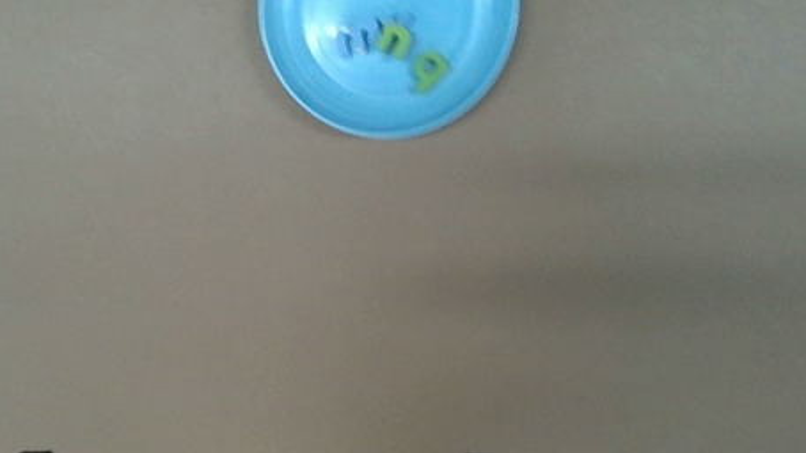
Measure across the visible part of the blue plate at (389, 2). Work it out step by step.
Physical size ≈ 20.1 cm
Edge pixels: (260, 4), (519, 4)
Size in the image = 519 - 260 = 259 px
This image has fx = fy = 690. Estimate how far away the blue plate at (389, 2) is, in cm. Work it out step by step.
Depth = focal length * physical size / size in the image = 690 * 20.1 / 259 = 53.5 cm
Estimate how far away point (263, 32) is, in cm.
54.2
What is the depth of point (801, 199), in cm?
55.6
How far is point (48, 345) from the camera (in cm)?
63.4
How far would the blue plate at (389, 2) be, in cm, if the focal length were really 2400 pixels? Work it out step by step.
Depth = focal length * physical size / size in the image = 2400 * 20.1 / 259 = 186.3 cm
